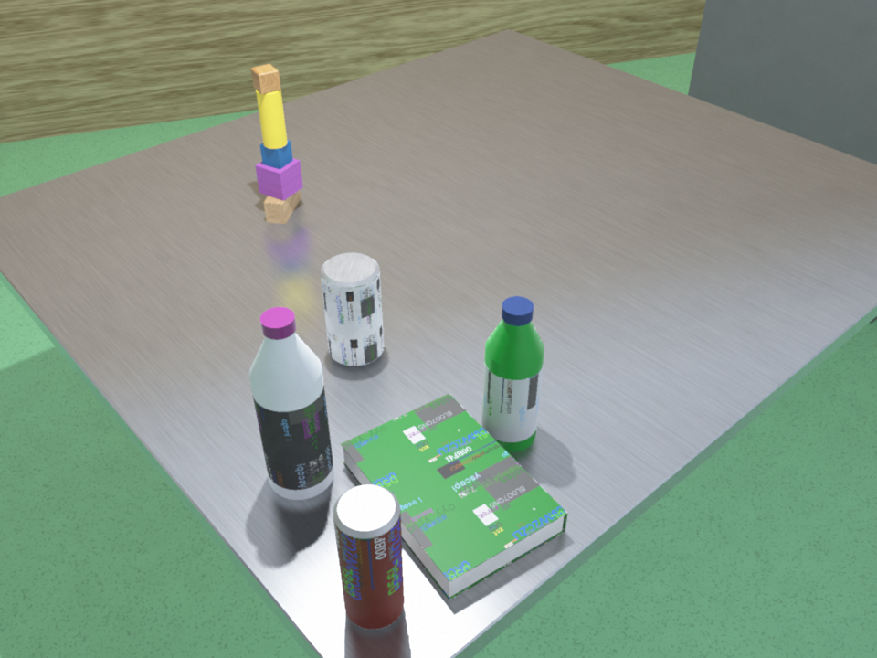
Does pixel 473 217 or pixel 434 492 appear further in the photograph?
pixel 473 217

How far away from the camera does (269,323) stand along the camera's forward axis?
728 mm

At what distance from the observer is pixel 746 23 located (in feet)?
6.38

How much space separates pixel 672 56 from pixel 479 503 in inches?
117.92

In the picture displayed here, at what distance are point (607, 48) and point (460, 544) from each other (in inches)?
113.38

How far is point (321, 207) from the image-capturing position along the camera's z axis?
50.22 inches

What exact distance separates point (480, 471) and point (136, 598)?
0.89 metres

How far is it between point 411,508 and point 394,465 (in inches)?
2.23

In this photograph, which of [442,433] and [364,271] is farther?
[364,271]

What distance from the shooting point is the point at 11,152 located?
107.62 inches

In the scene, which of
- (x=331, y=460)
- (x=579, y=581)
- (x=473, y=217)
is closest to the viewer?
(x=331, y=460)

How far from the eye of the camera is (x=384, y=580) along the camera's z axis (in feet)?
2.24

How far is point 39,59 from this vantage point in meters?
2.67

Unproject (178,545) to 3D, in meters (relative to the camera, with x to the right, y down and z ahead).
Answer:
(-0.473, 0.393, 1.533)

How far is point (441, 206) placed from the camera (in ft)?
4.20

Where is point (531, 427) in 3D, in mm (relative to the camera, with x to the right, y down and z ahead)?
(96, 102, 875)

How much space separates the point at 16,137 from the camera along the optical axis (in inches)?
109.69
